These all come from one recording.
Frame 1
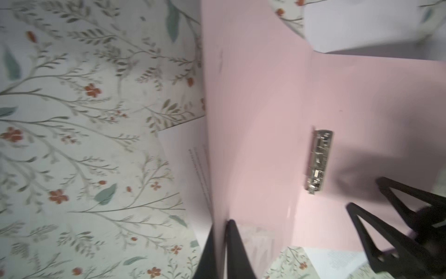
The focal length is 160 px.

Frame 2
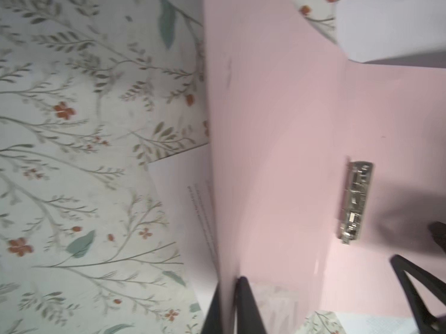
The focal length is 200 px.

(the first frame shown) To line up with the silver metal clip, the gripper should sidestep right.
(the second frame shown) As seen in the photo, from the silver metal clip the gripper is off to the left.
